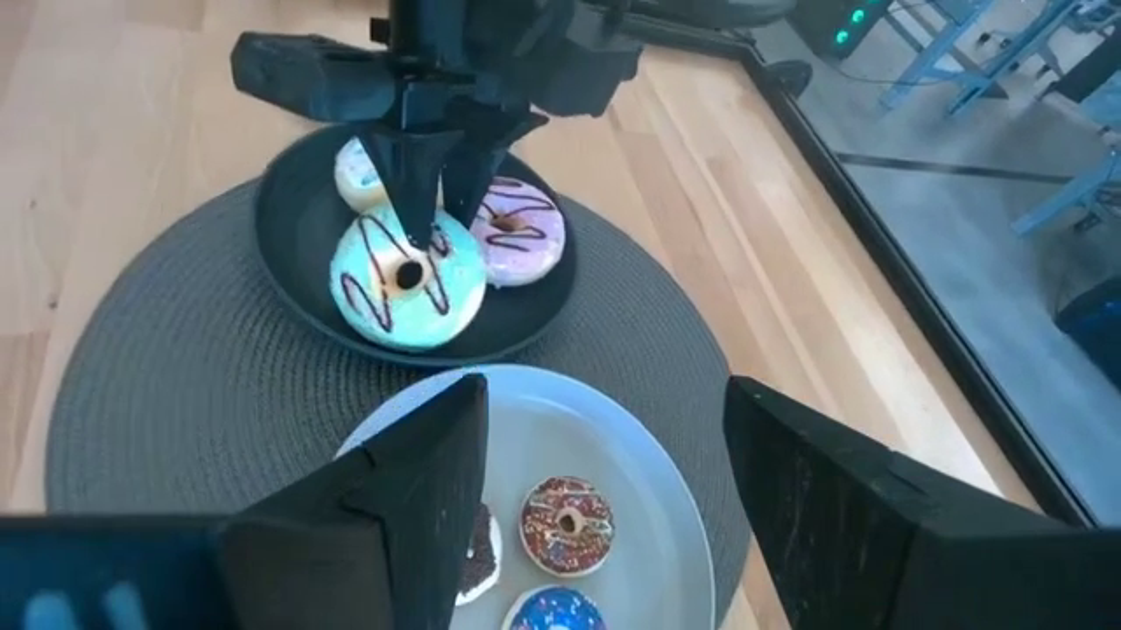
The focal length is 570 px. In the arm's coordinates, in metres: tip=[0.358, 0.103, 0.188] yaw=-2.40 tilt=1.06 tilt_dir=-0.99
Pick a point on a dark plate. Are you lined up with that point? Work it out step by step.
Dark plate: at (302, 212)
Where the gripper would land if lowered straight down: (457, 616)
Offset right in the image ≈ -0.121 m
Offset up in the image ≈ 0.206 m
Image right, in the arm's axes = (cos(yaw), sin(yaw)) = (cos(-2.40), sin(-2.40)) = (-0.737, -0.675)
Image up, in the arm's axes = (-sin(yaw), cos(yaw)) = (0.675, -0.737)
Move = offset right · image right + offset up · image up = -0.121 · (-0.737, -0.675) + 0.206 · (0.675, -0.737) = (0.228, -0.070) m
Target = tip + move = (0.358, 0.103) + (0.228, -0.070) = (0.586, 0.033) m
Distance to move = √(0.228² + (-0.070)²) = 0.239 m
Lined up (within 0.02 m)? 0.239 ≥ 0.02, so no
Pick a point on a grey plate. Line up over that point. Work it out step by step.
Grey plate: at (566, 431)
Where the gripper would land if lowered straight down: (457, 616)
Offset right in the image ≈ 0.050 m
Offset up in the image ≈ 0.097 m
Image right, in the arm's axes = (cos(yaw), sin(yaw)) = (cos(-2.40), sin(-2.40)) = (-0.737, -0.675)
Image up, in the arm's axes = (-sin(yaw), cos(yaw)) = (0.675, -0.737)
Move = offset right · image right + offset up · image up = 0.050 · (-0.737, -0.675) + 0.097 · (0.675, -0.737) = (0.029, -0.105) m
Target = tip + move = (0.358, 0.103) + (0.029, -0.105) = (0.387, -0.002) m
Distance to move = √(0.029² + (-0.105)²) = 0.109 m
Already lined up (within 0.02 m)? 0.109 ≥ 0.02, so no
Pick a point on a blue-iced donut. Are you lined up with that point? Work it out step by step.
Blue-iced donut: at (407, 291)
Where the gripper would land if lowered straight down: (457, 616)
Offset right in the image ≈ -0.050 m
Offset up in the image ≈ 0.139 m
Image right, in the arm's axes = (cos(yaw), sin(yaw)) = (cos(-2.40), sin(-2.40)) = (-0.737, -0.675)
Image up, in the arm's axes = (-sin(yaw), cos(yaw)) = (0.675, -0.737)
Move = offset right · image right + offset up · image up = -0.050 · (-0.737, -0.675) + 0.139 · (0.675, -0.737) = (0.131, -0.069) m
Target = tip + move = (0.358, 0.103) + (0.131, -0.069) = (0.489, 0.034) m
Distance to move = √(0.131² + (-0.069)²) = 0.148 m
Lined up (within 0.02 m)? 0.148 ≥ 0.02, so no
